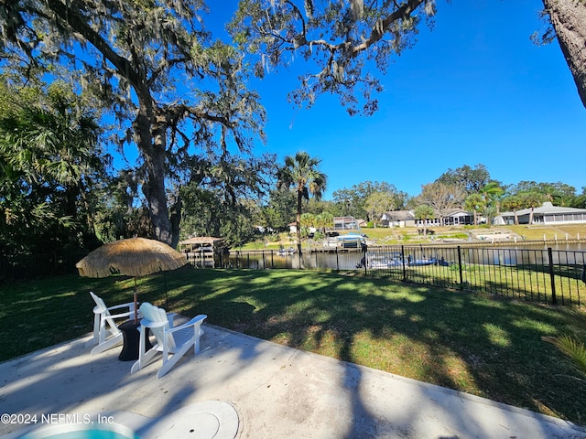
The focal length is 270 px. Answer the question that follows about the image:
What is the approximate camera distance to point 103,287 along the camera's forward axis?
7.77 m

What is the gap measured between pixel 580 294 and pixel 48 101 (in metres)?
15.9

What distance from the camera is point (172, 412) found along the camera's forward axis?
2.31 m

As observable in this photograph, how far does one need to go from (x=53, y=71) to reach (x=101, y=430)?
40.0ft

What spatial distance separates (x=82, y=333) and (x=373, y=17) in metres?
8.33

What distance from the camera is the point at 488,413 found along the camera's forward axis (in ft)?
6.99

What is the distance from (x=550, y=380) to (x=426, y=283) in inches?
188

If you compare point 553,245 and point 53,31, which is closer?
point 53,31

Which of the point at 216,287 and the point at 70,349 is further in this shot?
the point at 216,287

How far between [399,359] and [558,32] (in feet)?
14.3

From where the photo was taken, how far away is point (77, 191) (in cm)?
1062

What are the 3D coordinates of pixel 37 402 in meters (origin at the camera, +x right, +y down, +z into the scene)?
(-2.46, 1.76, 2.55)

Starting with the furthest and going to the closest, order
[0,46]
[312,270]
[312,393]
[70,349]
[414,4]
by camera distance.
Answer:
1. [312,270]
2. [0,46]
3. [414,4]
4. [70,349]
5. [312,393]

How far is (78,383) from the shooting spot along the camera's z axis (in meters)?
2.86

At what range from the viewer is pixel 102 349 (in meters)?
3.62

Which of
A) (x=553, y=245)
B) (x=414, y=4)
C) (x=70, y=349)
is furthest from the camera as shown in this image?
(x=553, y=245)

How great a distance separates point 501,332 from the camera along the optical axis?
360cm

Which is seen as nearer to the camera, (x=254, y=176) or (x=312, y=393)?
(x=312, y=393)

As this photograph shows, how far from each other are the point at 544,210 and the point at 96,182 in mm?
57567

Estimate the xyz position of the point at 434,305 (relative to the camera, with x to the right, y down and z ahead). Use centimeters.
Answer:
(262, 158, 493)

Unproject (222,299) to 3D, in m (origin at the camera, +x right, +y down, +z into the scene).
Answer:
(-1.57, 1.78, 5.90)

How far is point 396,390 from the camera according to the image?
8.14ft

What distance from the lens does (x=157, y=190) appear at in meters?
9.66
